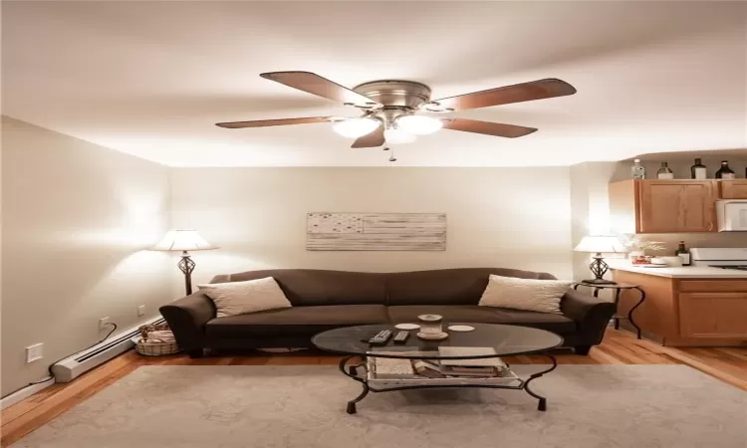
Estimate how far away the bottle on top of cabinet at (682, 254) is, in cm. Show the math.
Opposite edges: (678, 242), (690, 265)
Actual span across the line of sight ≈ 28.0 cm
Apparent span = √((690 − 678)² + (265 − 242)²) = 26 px
Focal length ≈ 460 px
Depth = focal length × actual span ÷ apparent span = 460 × 28.0 ÷ 26 = 495.4 cm
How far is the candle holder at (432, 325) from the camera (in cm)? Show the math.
Opposite edges: (416, 334), (448, 334)
Actual span across the line of sight ≈ 21.9 cm
Apparent span = 448 − 416 = 32 px
Depth = focal length × actual span ÷ apparent span = 460 × 21.9 ÷ 32 = 314.8 cm
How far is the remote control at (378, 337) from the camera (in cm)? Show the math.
Opposite edges: (370, 345), (392, 330)
Actual span across the line of sight ≈ 17.5 cm
Apparent span = √((392 − 370)² + (345 − 330)²) = 27 px
Depth = focal length × actual span ÷ apparent span = 460 × 17.5 ÷ 27 = 298.1 cm
